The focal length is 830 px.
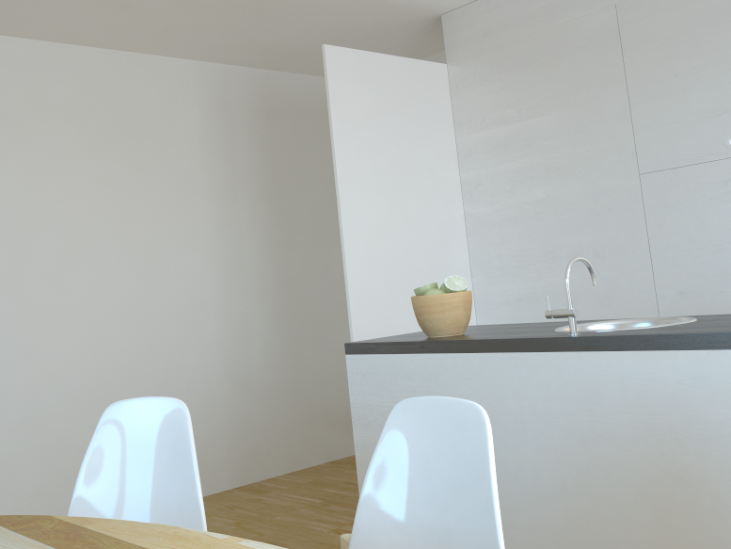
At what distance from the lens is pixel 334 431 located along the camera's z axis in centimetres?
581

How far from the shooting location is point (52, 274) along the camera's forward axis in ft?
14.8

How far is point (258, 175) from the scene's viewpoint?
18.1 feet

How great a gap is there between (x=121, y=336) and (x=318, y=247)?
5.27ft

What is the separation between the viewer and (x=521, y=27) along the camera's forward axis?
446cm

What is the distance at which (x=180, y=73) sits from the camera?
5166mm

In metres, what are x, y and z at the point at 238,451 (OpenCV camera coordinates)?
(-0.79, 1.09, 5.27)

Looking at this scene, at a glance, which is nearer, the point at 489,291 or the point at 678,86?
the point at 678,86

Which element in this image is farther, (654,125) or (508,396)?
(654,125)

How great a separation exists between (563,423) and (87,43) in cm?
364

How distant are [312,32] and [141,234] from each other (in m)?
1.59

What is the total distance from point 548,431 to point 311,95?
404cm

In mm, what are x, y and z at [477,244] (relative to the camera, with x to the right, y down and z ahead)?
(638, -174, 4791)

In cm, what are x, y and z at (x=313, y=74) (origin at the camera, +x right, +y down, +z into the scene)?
(-37, -144, 592)

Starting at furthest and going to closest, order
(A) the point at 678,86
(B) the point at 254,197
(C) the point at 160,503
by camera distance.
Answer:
(B) the point at 254,197 > (A) the point at 678,86 > (C) the point at 160,503

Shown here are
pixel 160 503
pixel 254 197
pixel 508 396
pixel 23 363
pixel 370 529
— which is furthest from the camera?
pixel 254 197

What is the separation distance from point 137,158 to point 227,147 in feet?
2.17

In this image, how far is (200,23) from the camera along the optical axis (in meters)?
4.55

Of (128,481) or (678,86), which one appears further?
(678,86)

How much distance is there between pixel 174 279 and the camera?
5040 millimetres

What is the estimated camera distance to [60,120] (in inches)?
181

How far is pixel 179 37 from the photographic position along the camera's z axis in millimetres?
4752

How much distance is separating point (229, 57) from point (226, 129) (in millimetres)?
465
